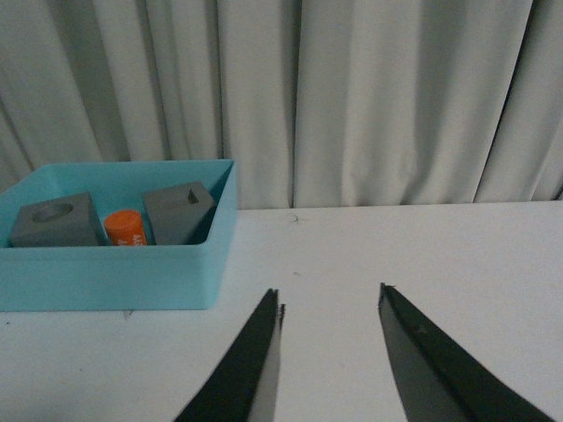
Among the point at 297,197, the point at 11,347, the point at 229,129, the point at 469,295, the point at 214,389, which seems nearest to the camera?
the point at 214,389

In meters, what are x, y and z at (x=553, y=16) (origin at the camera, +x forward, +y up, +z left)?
(0.475, 0.252, -0.351)

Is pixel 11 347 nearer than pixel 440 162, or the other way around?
pixel 11 347

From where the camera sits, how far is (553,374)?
0.370 metres

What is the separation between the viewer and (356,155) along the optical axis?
604mm

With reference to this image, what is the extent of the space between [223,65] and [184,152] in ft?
0.504

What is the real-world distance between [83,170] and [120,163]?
0.212 feet

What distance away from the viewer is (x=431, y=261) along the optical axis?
526 mm

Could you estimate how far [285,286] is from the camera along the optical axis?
48.9cm

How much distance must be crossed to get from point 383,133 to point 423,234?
0.170 meters

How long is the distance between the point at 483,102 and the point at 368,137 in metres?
0.171

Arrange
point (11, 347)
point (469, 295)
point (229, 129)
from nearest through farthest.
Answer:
point (11, 347) < point (469, 295) < point (229, 129)

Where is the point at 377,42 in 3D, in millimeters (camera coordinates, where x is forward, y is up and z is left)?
(505, 231, -132)

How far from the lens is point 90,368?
1.271ft

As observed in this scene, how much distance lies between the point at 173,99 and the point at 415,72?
1.158ft

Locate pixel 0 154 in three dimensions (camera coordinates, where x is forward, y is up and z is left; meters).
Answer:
(0.606, 0.093, 0.461)

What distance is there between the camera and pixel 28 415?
345 millimetres

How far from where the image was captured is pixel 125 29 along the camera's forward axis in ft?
1.620

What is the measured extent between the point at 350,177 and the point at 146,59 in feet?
1.181

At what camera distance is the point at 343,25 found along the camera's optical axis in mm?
483

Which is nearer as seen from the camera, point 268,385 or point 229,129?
point 268,385

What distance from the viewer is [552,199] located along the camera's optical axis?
0.662 meters

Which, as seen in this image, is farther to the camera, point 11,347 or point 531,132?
point 531,132
